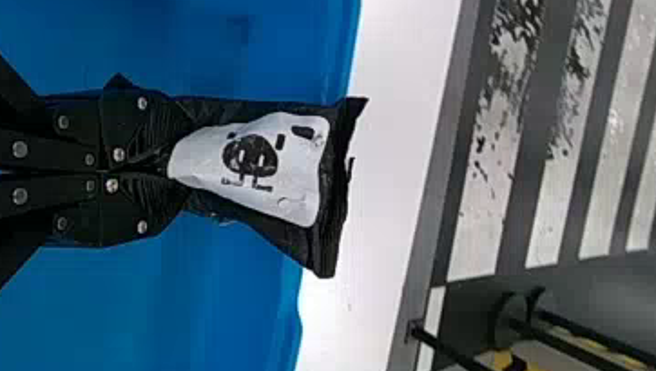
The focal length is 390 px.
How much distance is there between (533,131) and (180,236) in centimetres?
215.2

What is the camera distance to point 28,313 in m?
0.205

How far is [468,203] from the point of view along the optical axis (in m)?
1.802

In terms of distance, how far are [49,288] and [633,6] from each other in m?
3.352

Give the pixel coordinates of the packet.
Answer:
[247,169]

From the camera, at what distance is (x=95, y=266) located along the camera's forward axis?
22.2cm

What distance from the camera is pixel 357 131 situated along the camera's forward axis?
32.3cm

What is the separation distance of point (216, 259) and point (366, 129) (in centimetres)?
16.0

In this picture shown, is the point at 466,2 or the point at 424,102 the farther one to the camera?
the point at 466,2

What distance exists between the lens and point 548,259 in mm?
2429

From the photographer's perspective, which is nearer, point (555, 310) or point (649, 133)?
point (555, 310)

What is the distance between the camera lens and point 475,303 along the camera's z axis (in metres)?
2.001

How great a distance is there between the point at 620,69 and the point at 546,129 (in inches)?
38.89

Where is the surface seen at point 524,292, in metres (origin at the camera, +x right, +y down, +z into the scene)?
(1.133, 0.617, 2.315)

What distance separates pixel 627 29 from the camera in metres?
2.535

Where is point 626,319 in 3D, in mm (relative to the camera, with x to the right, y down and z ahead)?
(2651, 1194, 3602)

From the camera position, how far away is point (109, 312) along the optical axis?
0.761ft

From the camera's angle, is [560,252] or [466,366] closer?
[466,366]
